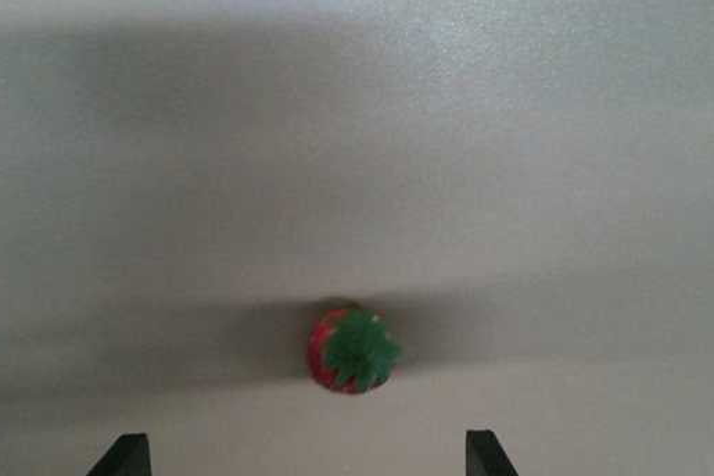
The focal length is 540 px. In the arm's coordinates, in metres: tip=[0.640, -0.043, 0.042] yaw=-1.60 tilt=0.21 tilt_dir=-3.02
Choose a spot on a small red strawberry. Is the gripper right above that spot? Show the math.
Small red strawberry: pixel (351, 350)
Spot straight below the gripper: (310, 382)
Error right in the picture: about 0.015 m
Error up in the picture: about 0.014 m
Picture right, in the arm's axes = (cos(yaw), sin(yaw)) = (cos(-1.60), sin(-1.60)) = (-0.029, -1.000)
Picture up, in the arm's axes = (-sin(yaw), cos(yaw)) = (1.000, -0.029)
Move = error right * picture right + error up * picture up = 0.015 * (-0.029, -1.000) + 0.014 * (1.000, -0.029) = (0.014, -0.015) m
New position = tip + move = (0.640, -0.043) + (0.014, -0.015) = (0.654, -0.058) m
Distance to move = sqrt(0.014^2 + (-0.015)^2) = 0.021 m
Lined up (within 0.02 m)? 0.021 >= 0.02, so no
